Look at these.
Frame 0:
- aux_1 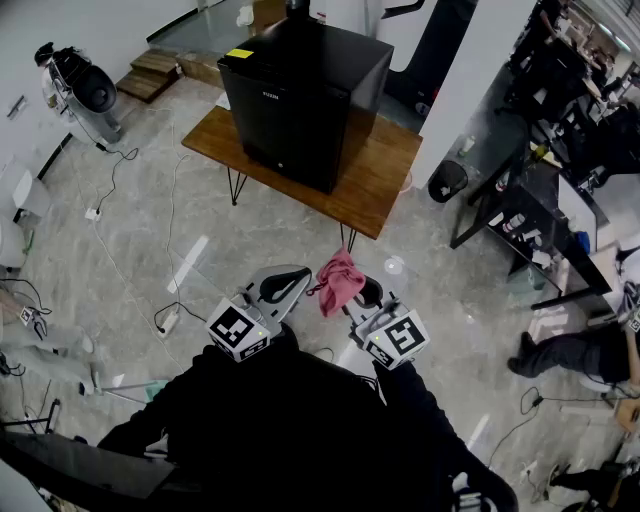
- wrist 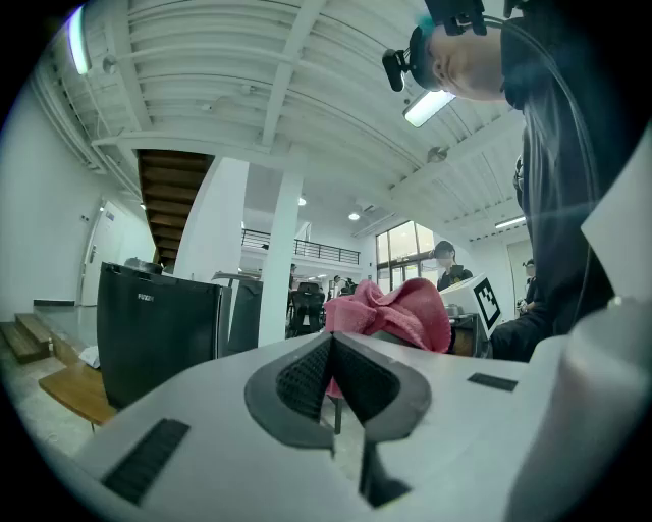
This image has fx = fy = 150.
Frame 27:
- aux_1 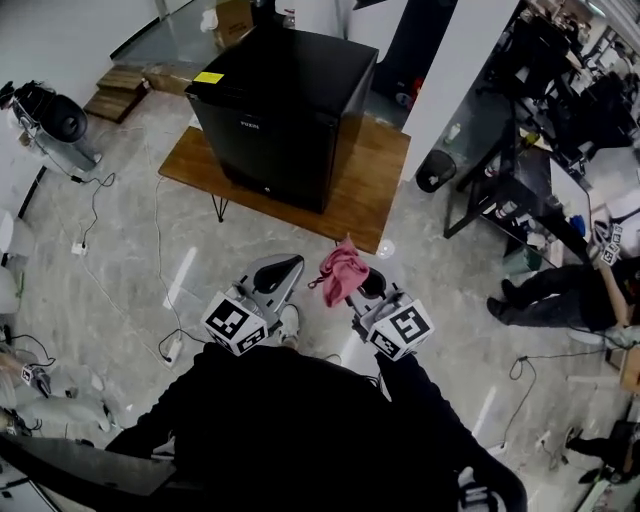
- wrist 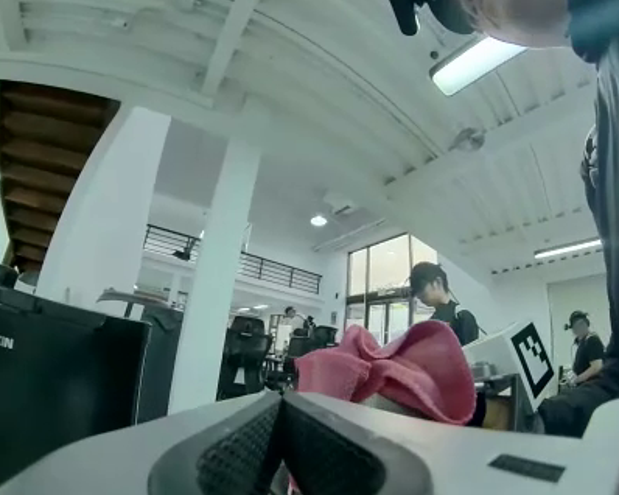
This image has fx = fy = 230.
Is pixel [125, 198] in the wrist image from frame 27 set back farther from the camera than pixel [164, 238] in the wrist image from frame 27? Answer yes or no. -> No
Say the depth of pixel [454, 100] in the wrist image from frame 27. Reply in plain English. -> About 5.0 ft from the camera.
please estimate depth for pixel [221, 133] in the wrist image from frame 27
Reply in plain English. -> 5.6 ft or so.
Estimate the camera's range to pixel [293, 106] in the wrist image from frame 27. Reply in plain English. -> Its depth is about 5.9 ft.
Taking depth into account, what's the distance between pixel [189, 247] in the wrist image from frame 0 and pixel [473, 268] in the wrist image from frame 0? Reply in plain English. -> About 20.6 ft.
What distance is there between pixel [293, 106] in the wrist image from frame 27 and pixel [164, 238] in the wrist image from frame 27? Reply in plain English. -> 19.7 ft or so.
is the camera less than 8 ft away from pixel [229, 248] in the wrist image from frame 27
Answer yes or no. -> Yes
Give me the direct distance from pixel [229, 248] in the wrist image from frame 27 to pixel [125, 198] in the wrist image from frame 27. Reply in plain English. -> Estimated: 5.5 ft.
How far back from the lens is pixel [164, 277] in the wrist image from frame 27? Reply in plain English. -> Estimated at 19.4 ft.
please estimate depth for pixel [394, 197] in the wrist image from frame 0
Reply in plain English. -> 7.5 ft, roughly.
